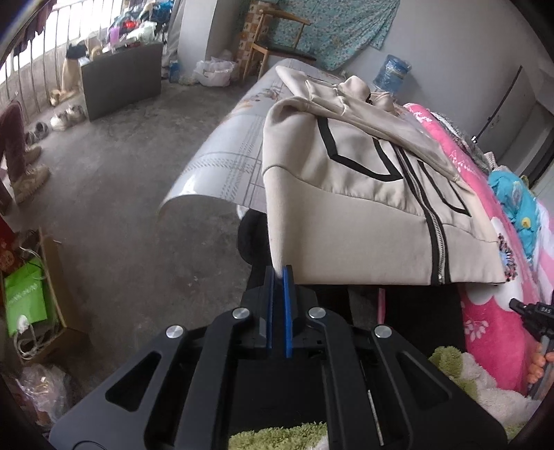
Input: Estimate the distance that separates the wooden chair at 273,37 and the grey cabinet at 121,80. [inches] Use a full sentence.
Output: The segment joining the wooden chair at 273,37 and the grey cabinet at 121,80 has a length of 56.3 inches.
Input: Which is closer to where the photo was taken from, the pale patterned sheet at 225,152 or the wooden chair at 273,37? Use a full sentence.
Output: Between the pale patterned sheet at 225,152 and the wooden chair at 273,37, the one that comes first in depth is the pale patterned sheet.
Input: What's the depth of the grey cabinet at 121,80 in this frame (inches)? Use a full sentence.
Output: Relative to the camera, the grey cabinet at 121,80 sits at a depth of 31.4 inches.
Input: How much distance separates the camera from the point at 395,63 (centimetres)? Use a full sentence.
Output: The estimated depth of the point at 395,63 from the camera is 131.3 centimetres.
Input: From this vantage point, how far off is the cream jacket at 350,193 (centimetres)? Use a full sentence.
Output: The distance between the lens and the cream jacket at 350,193 is 20.5 centimetres.
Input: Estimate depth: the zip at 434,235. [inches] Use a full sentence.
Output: In camera coordinates, the zip at 434,235 has a depth of 8.3 inches.
